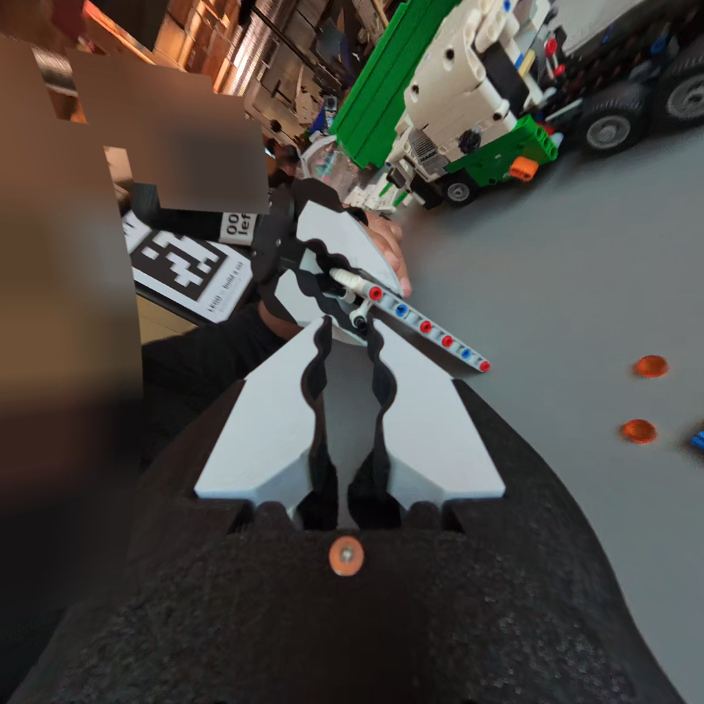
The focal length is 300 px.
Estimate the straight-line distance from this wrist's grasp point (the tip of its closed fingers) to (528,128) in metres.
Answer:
0.154

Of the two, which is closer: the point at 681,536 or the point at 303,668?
the point at 303,668

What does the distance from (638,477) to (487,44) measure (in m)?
0.207

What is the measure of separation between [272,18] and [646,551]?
6568 millimetres

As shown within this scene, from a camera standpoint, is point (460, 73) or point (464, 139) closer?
point (460, 73)

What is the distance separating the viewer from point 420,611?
0.143ft

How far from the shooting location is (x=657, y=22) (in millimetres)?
136

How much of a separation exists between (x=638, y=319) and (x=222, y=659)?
0.166 m

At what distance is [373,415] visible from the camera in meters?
0.234

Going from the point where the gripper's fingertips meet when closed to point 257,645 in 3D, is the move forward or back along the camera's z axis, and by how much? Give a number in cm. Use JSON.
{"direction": "back", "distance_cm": 11.2}

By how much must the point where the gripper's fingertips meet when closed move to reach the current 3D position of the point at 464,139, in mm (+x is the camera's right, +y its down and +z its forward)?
(71, -118, 32)

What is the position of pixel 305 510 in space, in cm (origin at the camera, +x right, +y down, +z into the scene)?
(-3.7, 12.6, 23.4)

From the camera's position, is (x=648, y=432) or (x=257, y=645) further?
(x=648, y=432)

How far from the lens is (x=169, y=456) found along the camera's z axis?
0.071m

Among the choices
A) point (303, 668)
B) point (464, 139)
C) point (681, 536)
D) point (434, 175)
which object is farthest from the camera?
point (434, 175)

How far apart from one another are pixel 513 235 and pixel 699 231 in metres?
0.091

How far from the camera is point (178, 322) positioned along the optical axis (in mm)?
2957

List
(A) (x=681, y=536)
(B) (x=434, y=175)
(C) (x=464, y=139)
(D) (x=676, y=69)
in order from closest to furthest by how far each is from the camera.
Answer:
(A) (x=681, y=536), (D) (x=676, y=69), (C) (x=464, y=139), (B) (x=434, y=175)

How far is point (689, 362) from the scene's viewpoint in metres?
0.103

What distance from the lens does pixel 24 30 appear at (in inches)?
101.33

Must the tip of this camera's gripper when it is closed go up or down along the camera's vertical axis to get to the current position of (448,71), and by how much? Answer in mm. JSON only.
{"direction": "up", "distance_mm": 142}

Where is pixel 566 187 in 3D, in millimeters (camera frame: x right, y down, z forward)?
(130, -100, 179)

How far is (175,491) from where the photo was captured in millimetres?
63

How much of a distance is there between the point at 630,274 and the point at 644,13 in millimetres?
138

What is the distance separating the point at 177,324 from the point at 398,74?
3.092 m

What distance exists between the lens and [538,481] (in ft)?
0.214

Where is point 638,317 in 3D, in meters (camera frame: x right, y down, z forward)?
(0.117, -0.014, 0.121)
